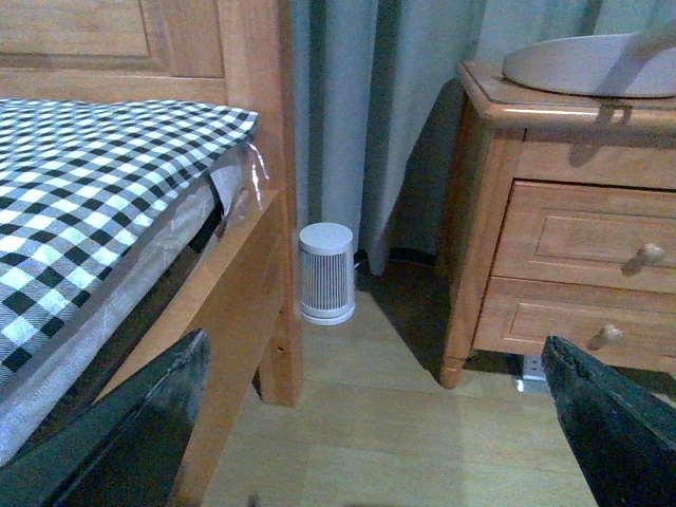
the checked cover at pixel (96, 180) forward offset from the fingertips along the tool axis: 0.170 m
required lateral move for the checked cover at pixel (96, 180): left
